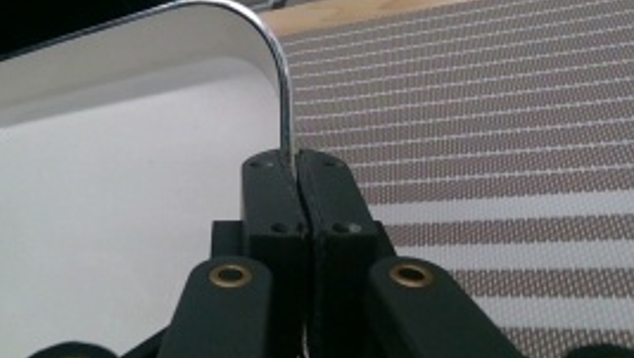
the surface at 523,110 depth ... 25.2cm
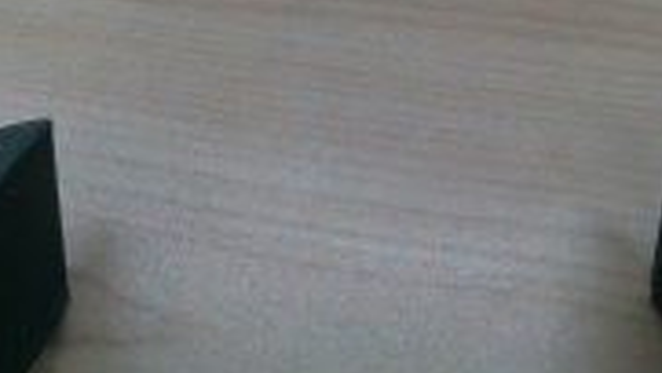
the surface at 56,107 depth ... 11.4cm
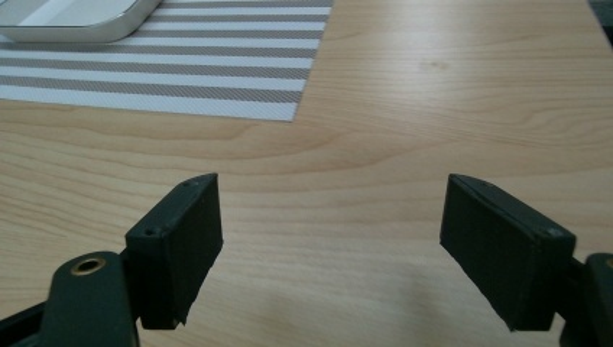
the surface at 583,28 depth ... 19.6cm
